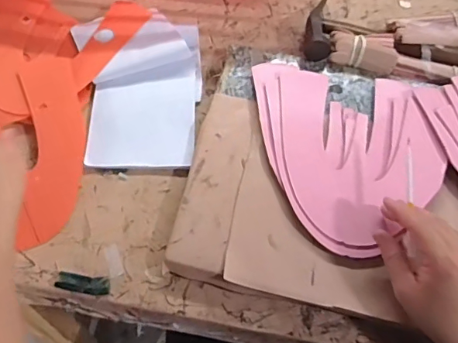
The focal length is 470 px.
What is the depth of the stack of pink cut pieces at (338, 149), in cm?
51.8
